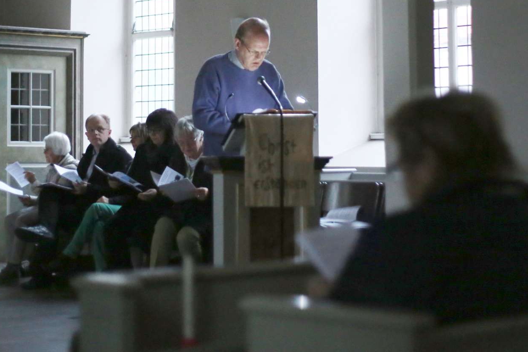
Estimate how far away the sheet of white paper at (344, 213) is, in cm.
677.0
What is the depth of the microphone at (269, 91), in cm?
468.4
